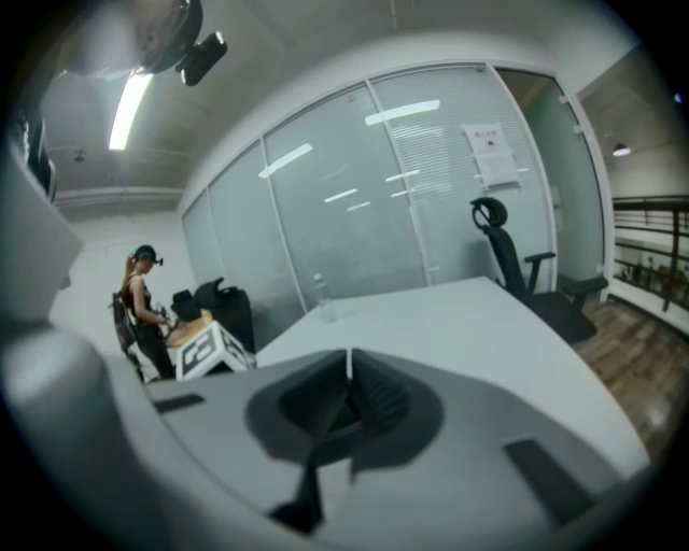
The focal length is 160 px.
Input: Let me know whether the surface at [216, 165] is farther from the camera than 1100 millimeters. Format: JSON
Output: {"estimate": true}
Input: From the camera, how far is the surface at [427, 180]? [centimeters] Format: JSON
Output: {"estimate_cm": 93.7}
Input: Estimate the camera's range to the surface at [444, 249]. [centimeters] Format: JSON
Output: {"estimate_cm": 101.0}
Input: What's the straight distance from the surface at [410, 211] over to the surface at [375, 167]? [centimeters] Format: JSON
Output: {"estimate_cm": 40.1}
